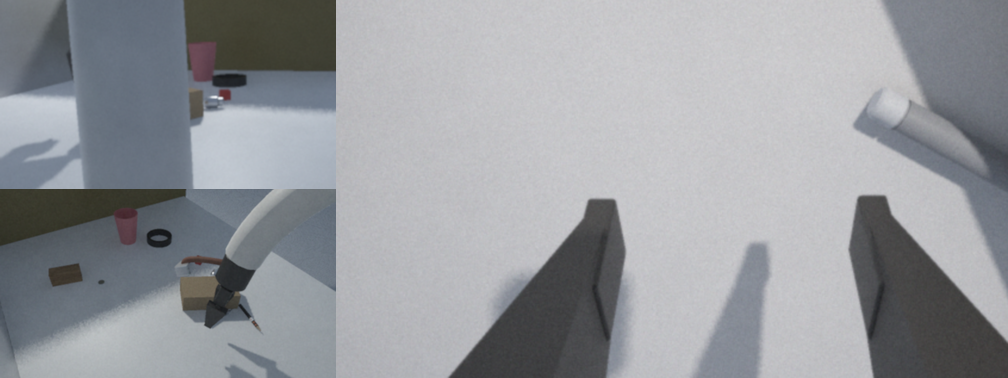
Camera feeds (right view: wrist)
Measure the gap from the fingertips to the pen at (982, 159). around 0.08 m
